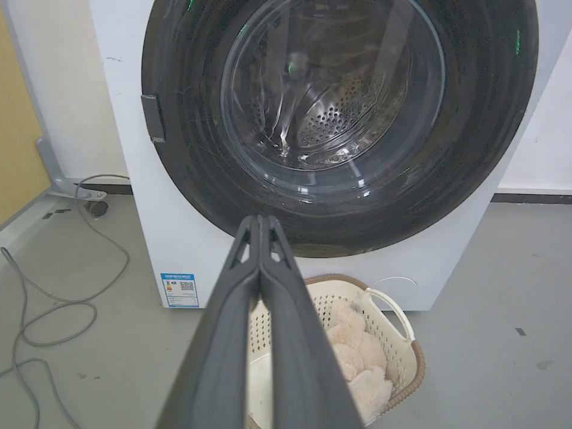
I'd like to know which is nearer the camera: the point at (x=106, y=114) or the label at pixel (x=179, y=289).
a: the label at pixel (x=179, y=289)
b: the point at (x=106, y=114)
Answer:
a
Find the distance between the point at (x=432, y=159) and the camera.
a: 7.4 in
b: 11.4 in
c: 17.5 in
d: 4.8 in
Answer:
c
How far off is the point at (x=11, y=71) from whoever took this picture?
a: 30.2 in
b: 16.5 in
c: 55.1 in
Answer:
a
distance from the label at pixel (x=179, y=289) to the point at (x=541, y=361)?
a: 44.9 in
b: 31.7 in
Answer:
b
